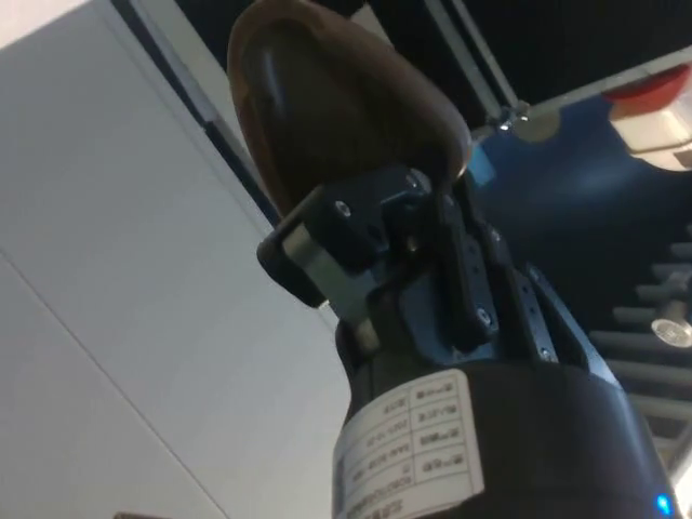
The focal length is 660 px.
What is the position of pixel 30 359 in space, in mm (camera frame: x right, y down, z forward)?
(-523, 146, 1094)

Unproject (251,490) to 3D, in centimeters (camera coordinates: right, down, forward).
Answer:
(-18.7, 42.3, 127.7)

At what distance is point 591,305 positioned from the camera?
3.241m

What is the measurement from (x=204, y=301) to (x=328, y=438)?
38.9cm

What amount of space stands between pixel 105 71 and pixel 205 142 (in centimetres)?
20.6

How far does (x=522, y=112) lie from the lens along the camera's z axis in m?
1.898

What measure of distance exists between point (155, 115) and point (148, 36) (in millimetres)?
186

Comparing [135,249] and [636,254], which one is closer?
[135,249]

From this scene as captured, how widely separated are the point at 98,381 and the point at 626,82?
54.84 inches

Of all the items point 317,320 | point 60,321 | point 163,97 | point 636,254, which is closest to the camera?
point 60,321

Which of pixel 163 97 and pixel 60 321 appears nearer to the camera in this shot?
pixel 60 321

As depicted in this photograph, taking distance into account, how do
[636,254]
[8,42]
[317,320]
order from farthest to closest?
[636,254]
[317,320]
[8,42]

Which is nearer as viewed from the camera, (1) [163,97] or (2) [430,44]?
(1) [163,97]

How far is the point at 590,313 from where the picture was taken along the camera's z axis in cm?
323.8

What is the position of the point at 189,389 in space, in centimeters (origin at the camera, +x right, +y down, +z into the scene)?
(-29.5, 22.0, 122.5)

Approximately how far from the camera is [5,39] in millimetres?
540

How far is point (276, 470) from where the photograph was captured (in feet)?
4.278

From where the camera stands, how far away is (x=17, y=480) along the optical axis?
3.562 ft

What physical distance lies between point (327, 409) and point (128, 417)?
1.300 feet

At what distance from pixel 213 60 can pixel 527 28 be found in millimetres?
808

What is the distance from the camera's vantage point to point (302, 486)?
1.329m

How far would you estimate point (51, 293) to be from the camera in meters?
1.110

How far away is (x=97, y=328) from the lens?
1.147 meters
